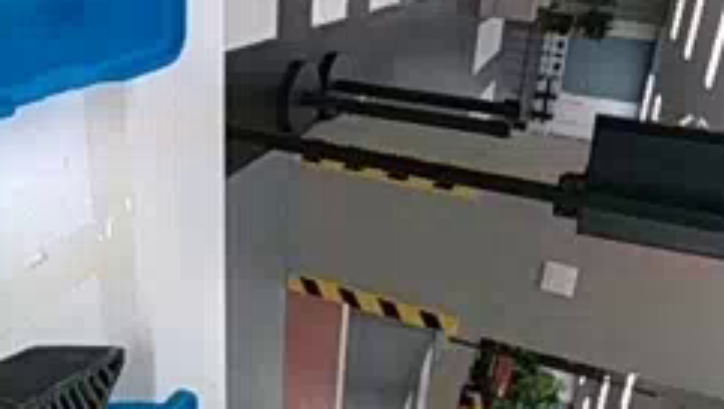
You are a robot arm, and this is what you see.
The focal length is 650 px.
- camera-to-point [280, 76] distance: 2.57 metres
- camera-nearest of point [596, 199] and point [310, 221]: Point [596, 199]
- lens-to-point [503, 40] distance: 8.78 metres
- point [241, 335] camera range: 2.72 metres
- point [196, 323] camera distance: 0.74 metres
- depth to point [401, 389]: 6.16 metres
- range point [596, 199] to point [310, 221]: 1.48 metres
